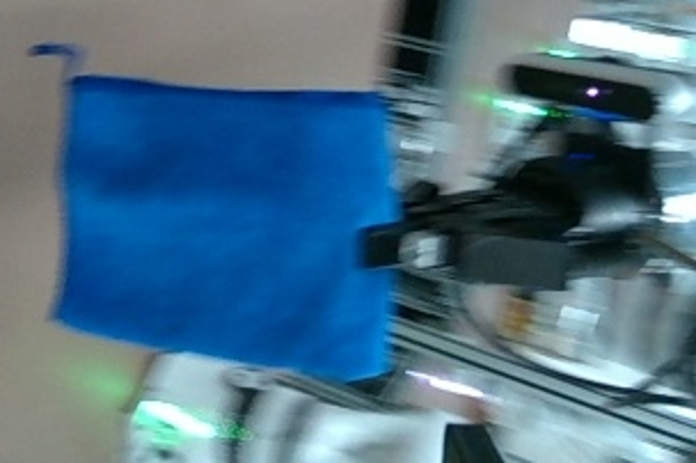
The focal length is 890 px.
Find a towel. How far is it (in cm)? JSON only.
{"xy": [225, 221], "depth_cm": 46.9}
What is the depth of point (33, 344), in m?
0.879
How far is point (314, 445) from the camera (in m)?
1.063
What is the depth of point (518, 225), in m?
0.465
